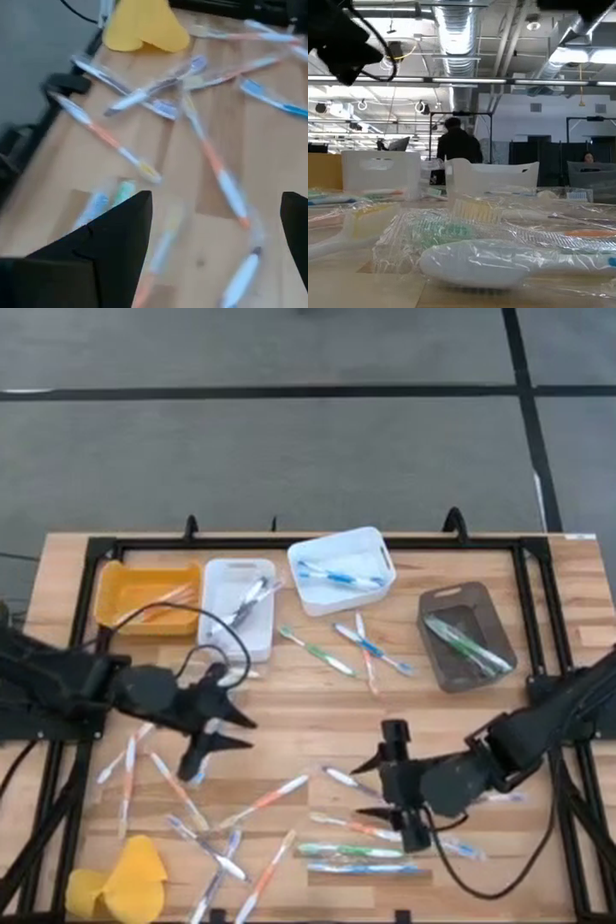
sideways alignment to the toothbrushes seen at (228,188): 1.2 in to the right
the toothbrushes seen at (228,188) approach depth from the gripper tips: 6.8 in
